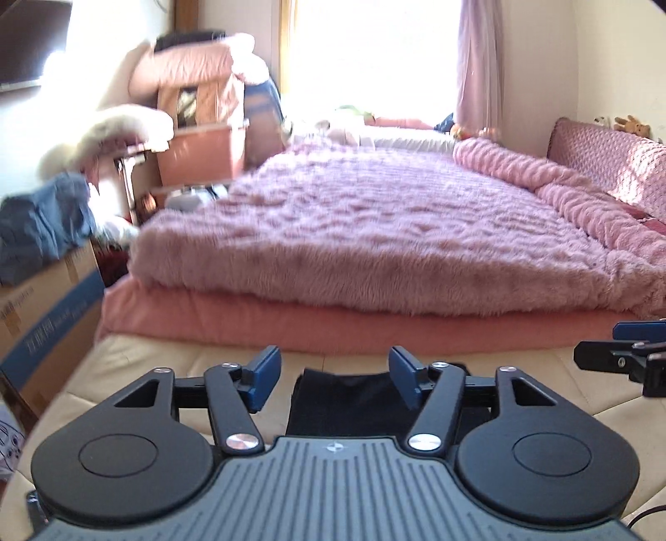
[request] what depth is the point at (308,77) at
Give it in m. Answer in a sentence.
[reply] That's 1.96 metres.
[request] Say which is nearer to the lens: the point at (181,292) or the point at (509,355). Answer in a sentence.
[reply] The point at (509,355) is closer to the camera.
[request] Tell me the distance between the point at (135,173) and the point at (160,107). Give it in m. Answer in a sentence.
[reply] I'd say 0.43 metres.
